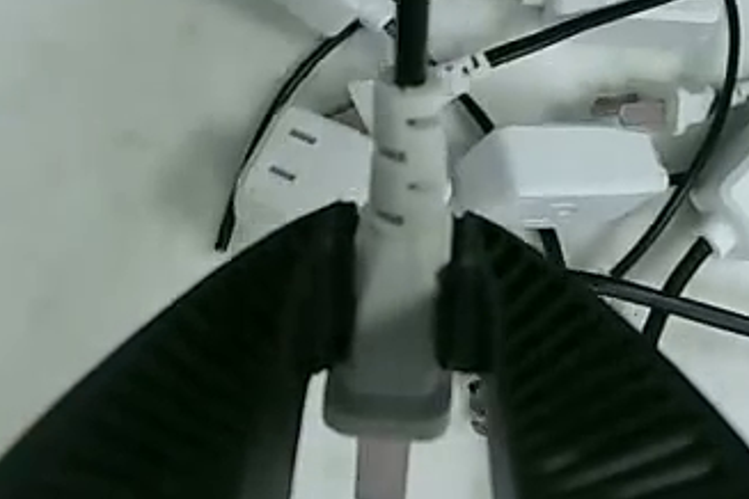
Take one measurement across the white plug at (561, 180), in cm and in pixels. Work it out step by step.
Real span ≈ 2.7 cm
Opposite edges: (561, 127), (561, 225)
Span in the image = 225 − 127 = 98 px
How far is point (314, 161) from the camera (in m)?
0.277
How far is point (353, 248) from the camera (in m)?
0.127
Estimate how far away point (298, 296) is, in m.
0.114
